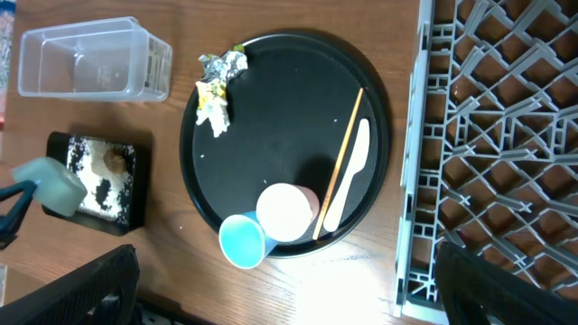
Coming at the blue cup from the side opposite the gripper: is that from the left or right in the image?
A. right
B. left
B
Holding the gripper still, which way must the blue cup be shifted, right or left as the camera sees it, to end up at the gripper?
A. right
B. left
A
